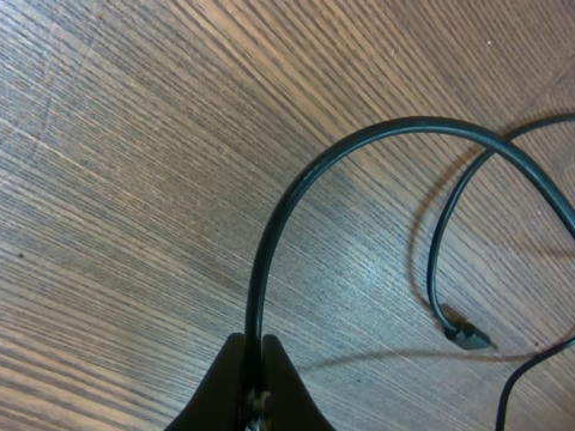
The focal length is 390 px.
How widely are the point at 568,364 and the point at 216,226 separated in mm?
244

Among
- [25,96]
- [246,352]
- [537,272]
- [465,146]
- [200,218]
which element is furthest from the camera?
[537,272]

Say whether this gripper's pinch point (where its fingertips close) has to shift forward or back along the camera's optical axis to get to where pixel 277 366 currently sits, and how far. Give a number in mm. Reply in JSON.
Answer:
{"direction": "back", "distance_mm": 21}

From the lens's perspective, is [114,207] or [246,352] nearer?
[246,352]

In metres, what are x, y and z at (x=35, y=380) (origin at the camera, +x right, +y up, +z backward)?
(-0.095, -0.062, -0.138)

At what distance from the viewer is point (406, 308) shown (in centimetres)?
18.8

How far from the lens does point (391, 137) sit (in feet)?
0.500

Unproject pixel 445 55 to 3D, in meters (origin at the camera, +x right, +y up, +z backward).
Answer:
(0.058, 0.059, -0.148)

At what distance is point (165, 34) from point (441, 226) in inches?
5.33

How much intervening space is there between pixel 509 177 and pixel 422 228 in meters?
0.046

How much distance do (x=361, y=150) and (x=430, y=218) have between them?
0.049 m

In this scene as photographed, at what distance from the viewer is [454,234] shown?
0.181 m

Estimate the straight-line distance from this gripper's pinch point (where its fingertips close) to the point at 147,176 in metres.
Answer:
0.069

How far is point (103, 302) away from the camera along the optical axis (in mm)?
137

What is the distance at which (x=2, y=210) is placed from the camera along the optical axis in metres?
0.115

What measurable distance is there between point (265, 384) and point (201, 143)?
0.279 ft

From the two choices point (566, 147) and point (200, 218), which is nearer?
point (200, 218)

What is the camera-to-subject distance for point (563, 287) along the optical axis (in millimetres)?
222

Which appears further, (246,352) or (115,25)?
(115,25)

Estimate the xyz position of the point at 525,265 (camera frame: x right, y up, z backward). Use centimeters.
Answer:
(12.0, -2.5, -20.5)

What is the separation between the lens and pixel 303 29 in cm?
12.7

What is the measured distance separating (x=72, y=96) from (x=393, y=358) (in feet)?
0.592

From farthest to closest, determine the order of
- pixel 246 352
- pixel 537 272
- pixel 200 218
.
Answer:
pixel 537 272, pixel 200 218, pixel 246 352

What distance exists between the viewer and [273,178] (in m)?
0.142

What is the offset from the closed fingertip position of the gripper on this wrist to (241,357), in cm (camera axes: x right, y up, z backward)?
(-0.1, 0.5, 1.7)

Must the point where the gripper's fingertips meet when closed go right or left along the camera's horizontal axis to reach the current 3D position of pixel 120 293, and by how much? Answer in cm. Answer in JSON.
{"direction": "left", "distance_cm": 5.3}

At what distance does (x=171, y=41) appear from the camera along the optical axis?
115 millimetres
